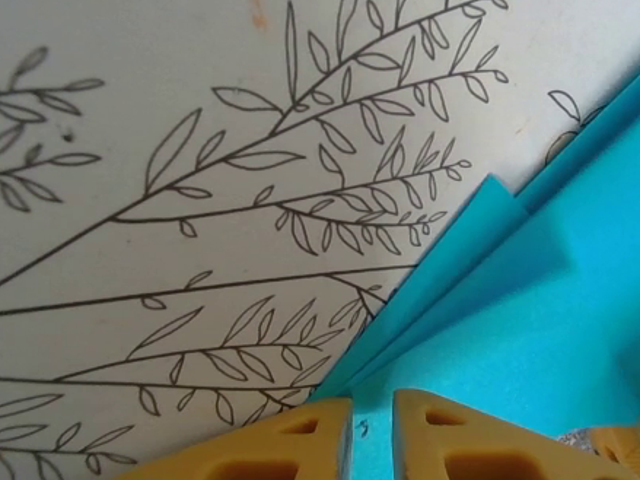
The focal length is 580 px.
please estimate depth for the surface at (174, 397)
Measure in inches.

2.9 in from the camera.

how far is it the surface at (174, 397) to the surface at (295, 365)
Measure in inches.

roughly 0.7 in

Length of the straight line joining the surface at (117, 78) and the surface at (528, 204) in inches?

Just about 2.7 in.

